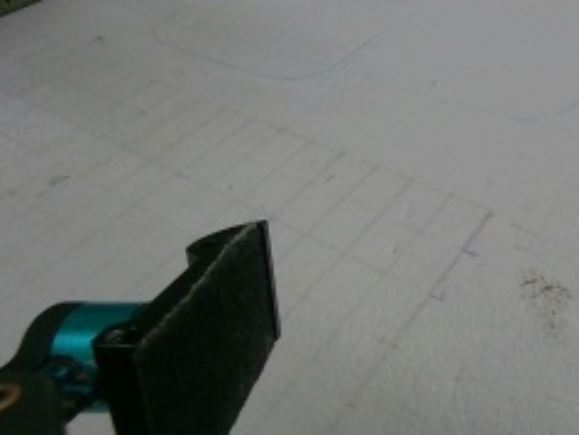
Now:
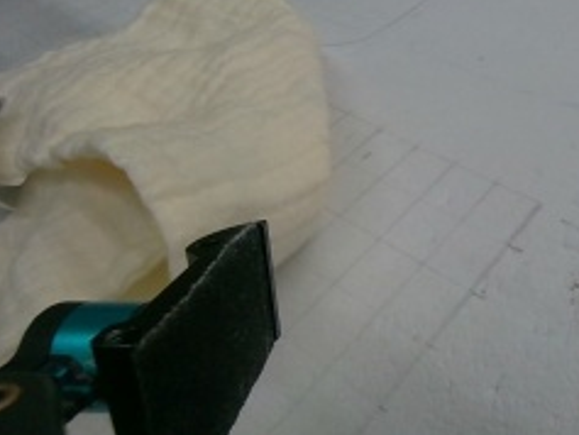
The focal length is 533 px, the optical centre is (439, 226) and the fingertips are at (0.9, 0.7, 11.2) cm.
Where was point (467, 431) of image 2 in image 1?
[431, 419]
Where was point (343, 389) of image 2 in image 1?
[315, 391]
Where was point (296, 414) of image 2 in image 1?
[272, 416]
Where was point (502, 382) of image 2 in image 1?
[461, 373]
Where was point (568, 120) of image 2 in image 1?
[515, 134]
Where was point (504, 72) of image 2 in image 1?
[455, 93]
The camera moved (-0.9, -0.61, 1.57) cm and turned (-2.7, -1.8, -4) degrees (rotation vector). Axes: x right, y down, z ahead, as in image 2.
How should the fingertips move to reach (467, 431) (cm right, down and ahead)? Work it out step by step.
Match in image 1: (431, 419)
Lens distortion: small
Without the rotation = (431, 419) rotated by (2.7, 1.8, 4) degrees = (435, 391)
Shift in y = 391 - 431 = -40 px
Pixels from centre = 391 - 226 = 165 px
Depth = (focal length · move down - pixels from centre · move ahead) / shift = (533 · (-0.61) - 165 · 1.57) / (-40) = (-325.13 - 259.05) / (-40) = -584.18 / (-40) = 14.6 cm
Right of the camera = (x - centre x) · depth / focal length = (467 - 439) · 14.6 / 533 = 0.8 cm
Down from the camera = (y - centre y) · depth / focal length = (431 - 226) · 14.6 / 533 = 5.6 cm
Offset = (right, down, depth) - fingertips = (0.8, 5.6, 14.6) - (0.9, 0.7, 11.2) = (-0.1, 4.9, 3.4) cm
Between the fingers? no
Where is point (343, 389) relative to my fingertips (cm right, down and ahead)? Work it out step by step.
Match in image 1: (315, 391)
Lens distortion: small
Without the rotation = (315, 391) rotated by (2.7, 1.8, 4) degrees = (324, 355)
Shift in y = 355 - 389 = -34 px
Pixels from centre = 355 - 226 = 129 px
Depth = (focal length · move down - pixels from centre · move ahead) / shift = (533 · (-0.61) - 129 · 1.57) / (-34) = (-325.13 - 202.53) / (-34) = -527.66 / (-34) = 15.5 cm
Right of the camera = (x - centre x) · depth / focal length = (343 - 439) · 15.5 / 533 = -2.8 cm
Down from the camera = (y - centre y) · depth / focal length = (389 - 226) · 15.5 / 533 = 4.7 cm
Offset = (right, down, depth) - fingertips = (-2.8, 4.7, 15.5) - (0.9, 0.7, 11.2) = (-3.7, 4.0, 4.3) cm
Between the fingers? no
